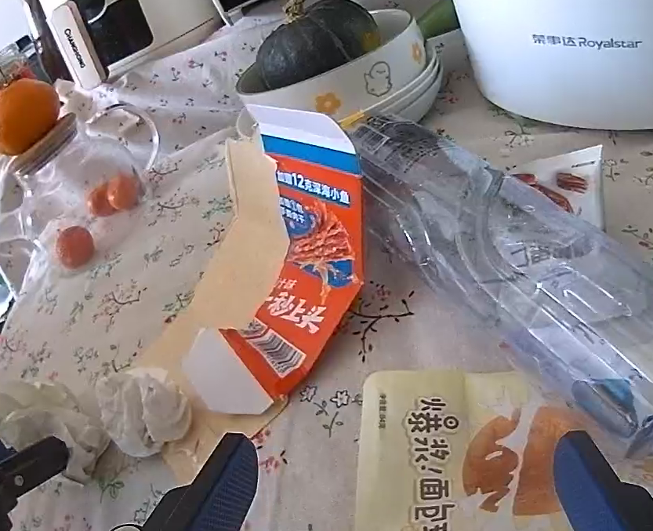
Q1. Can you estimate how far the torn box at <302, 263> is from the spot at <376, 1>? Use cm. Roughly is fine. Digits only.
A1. 34

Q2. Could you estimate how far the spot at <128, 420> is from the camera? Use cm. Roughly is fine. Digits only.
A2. 22

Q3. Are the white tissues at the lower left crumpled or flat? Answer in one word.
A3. Crumpled

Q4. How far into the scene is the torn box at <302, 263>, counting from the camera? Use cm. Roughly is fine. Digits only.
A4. 26

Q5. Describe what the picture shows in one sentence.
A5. A cluttered table with a floral cloth holds a torn orange and blue snack box, a clear plastic bottle, crumpled tissues, food packets, a glass pitcher and stacked bowls, with gripper jaws at the bottom edge.

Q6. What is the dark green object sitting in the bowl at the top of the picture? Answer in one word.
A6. Pumpkin

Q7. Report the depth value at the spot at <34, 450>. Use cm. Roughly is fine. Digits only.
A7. 20

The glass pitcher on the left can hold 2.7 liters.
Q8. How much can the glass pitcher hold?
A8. 2.7 liters

